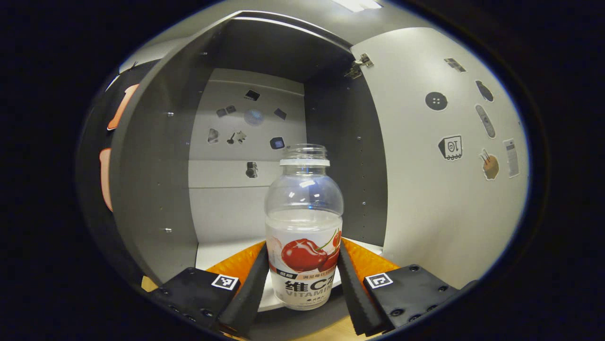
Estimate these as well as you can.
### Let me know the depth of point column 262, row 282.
about 3.4 in

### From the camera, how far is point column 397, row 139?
about 9.1 in

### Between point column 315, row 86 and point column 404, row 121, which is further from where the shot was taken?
point column 315, row 86

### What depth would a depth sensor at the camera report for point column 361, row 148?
about 12.5 in

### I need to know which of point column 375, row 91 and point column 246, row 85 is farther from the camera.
point column 246, row 85

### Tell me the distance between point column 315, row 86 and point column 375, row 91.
about 11.4 in

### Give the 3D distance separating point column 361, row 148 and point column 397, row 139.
about 3.8 in

